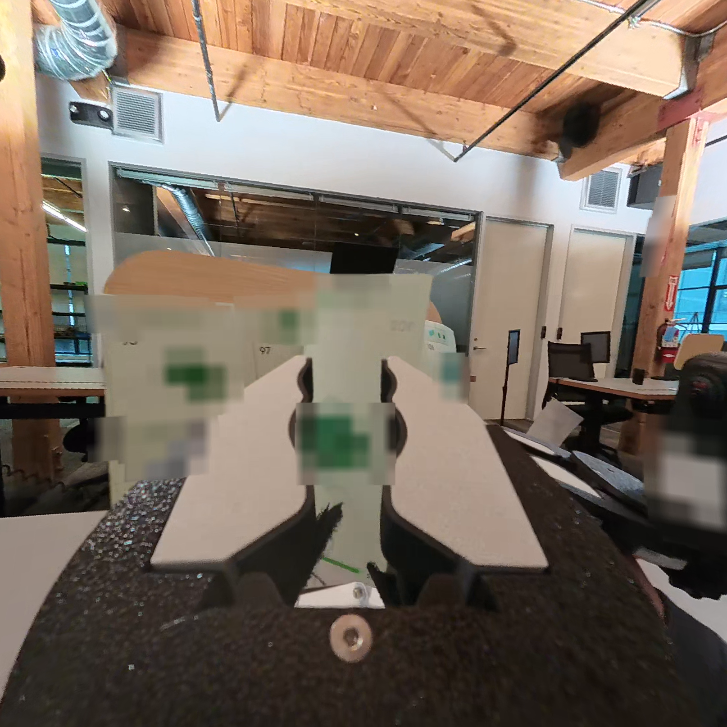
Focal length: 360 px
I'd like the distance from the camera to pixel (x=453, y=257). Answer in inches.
170.3 in

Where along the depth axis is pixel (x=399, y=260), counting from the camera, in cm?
420.1 cm

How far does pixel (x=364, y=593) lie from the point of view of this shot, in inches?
16.1 in

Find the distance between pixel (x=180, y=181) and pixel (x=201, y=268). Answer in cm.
397.0 cm

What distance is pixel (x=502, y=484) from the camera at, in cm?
7.7 cm

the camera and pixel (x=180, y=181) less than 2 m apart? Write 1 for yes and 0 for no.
0

